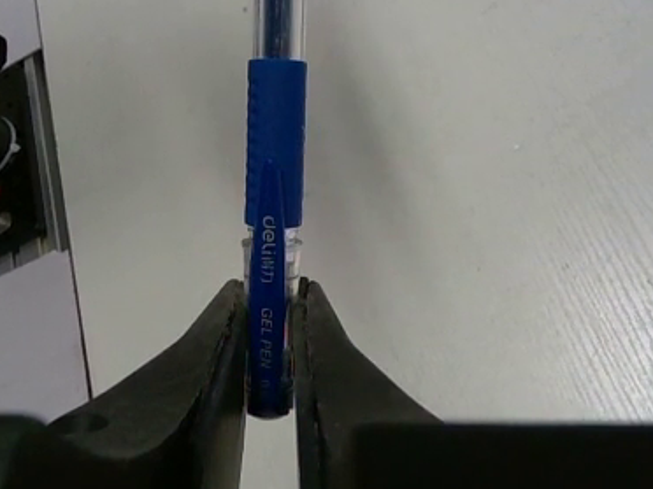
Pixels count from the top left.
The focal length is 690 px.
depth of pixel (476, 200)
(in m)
0.462 m from the camera.
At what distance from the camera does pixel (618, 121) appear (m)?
Maybe 0.449 m.
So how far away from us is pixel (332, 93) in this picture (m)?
0.533 m from the camera.
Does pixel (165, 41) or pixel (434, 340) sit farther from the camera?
That would be pixel (165, 41).
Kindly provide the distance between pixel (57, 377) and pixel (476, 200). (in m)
About 0.339 m.
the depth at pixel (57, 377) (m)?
The camera is 0.522 m from pixel (57, 377).
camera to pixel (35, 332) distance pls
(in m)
Estimated at 0.544 m.
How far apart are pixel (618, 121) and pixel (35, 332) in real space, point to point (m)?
~0.458 m
